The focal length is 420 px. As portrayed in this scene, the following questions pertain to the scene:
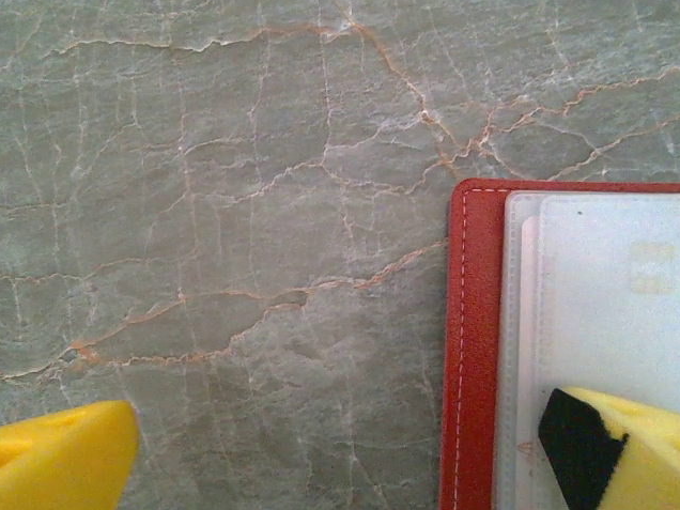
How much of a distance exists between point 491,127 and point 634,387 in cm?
7.0

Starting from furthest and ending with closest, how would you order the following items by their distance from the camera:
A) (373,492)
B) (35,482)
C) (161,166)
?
(161,166) > (373,492) > (35,482)

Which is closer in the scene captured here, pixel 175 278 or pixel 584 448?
pixel 584 448

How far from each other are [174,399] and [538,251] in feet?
0.34

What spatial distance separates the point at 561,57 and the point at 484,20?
23mm

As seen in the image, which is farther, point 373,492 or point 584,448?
point 373,492

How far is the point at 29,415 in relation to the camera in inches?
4.87

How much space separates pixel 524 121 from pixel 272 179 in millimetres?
71

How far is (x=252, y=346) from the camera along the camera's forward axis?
0.12 m

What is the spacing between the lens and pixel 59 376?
0.12 m

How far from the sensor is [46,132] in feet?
0.44

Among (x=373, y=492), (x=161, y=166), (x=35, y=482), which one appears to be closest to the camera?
(x=35, y=482)

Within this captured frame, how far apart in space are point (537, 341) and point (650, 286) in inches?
1.06

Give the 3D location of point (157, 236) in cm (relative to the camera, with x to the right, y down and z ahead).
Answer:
(-5.4, -0.5, 12.4)

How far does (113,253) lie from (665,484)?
13.7 centimetres

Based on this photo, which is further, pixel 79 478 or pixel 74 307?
pixel 74 307

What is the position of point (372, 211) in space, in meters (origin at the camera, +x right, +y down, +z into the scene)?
(0.009, -0.012, 0.115)

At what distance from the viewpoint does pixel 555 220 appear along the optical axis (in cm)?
9.9

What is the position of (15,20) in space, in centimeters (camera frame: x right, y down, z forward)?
(-11.2, -8.1, 14.3)

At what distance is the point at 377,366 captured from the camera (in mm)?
110

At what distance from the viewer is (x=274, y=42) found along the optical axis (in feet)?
0.41

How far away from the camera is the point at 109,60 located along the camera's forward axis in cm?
13.5

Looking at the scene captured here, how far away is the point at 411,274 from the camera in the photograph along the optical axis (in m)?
0.11
